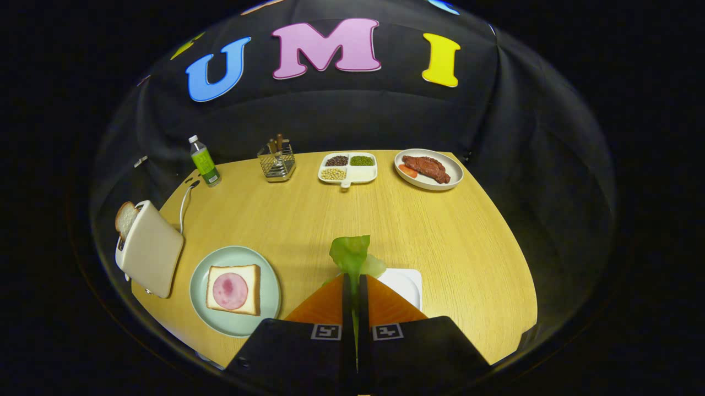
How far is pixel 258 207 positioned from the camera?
411mm

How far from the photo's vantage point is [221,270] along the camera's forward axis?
238 millimetres

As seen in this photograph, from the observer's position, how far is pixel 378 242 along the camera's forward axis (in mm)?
330

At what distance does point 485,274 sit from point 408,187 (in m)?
0.301

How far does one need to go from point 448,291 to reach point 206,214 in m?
0.624

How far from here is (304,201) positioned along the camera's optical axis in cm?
42.4

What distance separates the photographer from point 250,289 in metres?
0.225

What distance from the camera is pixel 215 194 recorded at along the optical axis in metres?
0.460

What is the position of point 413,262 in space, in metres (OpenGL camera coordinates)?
(0.097, -0.115, -0.294)

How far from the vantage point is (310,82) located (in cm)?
45.7

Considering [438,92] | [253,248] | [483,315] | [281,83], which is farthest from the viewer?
[438,92]

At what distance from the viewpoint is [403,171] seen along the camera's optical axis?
0.477 metres

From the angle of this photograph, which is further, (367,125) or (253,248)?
(367,125)

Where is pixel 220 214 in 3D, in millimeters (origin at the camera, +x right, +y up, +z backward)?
(-375, -30, -389)

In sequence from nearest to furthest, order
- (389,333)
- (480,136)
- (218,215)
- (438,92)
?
(389,333) → (218,215) → (438,92) → (480,136)

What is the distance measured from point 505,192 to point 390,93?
0.705m

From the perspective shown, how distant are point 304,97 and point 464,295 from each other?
2.478 ft

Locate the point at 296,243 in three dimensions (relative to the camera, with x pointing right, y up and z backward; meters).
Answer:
(-0.120, -0.086, -0.331)

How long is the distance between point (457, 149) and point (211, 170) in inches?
40.21

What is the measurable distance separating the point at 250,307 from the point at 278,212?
0.259 meters

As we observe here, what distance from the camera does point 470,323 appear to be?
0.605 ft

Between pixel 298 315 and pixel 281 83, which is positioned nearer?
pixel 298 315

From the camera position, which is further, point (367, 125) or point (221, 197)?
point (367, 125)
